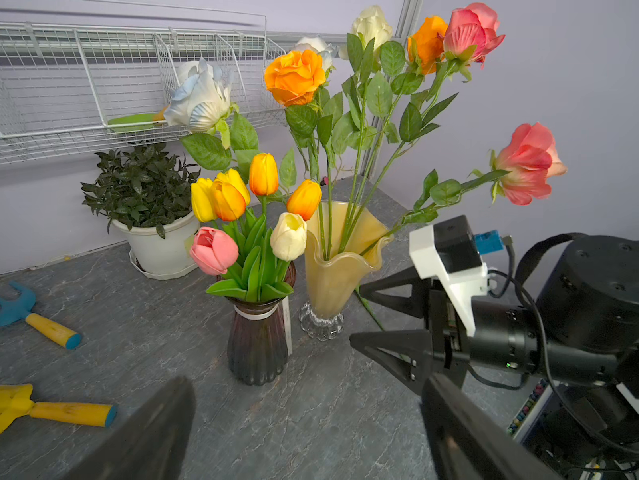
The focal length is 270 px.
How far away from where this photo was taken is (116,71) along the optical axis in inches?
18.00

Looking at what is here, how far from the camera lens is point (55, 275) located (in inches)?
20.47

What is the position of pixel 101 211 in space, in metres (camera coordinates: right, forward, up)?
(-0.400, 0.467, 0.049)

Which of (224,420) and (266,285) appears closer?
(266,285)

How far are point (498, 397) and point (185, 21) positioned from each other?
0.85 metres

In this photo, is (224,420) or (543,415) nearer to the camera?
(224,420)

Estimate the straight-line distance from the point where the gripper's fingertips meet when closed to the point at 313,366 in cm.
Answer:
42.0

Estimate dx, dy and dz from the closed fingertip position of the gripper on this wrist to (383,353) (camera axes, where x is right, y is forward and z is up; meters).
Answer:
(0.066, 0.165, -0.051)

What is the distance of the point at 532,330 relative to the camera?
229 mm

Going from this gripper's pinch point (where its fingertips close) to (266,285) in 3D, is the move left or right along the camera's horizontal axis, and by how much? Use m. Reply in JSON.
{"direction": "left", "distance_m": 0.055}

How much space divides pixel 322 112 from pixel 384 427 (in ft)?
1.51

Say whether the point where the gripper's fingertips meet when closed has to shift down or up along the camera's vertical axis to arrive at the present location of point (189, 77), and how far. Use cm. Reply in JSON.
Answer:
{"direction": "up", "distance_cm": 20.7}

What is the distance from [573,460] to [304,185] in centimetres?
56.5

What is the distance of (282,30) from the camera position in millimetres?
585

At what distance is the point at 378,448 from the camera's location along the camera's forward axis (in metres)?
0.41

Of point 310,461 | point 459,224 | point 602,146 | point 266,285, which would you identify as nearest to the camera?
point 459,224

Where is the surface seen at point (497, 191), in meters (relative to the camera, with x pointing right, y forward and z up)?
(0.204, 0.324, 0.053)

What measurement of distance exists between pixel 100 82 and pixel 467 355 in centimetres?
66.0

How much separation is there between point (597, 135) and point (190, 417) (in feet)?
2.56

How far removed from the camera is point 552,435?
44.9 cm

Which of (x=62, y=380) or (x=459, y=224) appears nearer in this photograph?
(x=459, y=224)

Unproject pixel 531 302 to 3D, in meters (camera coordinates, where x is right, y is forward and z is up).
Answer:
(0.161, 0.217, -0.045)

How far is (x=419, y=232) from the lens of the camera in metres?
0.23

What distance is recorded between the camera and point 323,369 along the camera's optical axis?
1.580ft

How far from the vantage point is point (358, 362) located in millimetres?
500

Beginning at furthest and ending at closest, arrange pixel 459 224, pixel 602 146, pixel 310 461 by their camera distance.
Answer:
pixel 602 146 → pixel 310 461 → pixel 459 224

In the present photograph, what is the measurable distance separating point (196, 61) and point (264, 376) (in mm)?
522
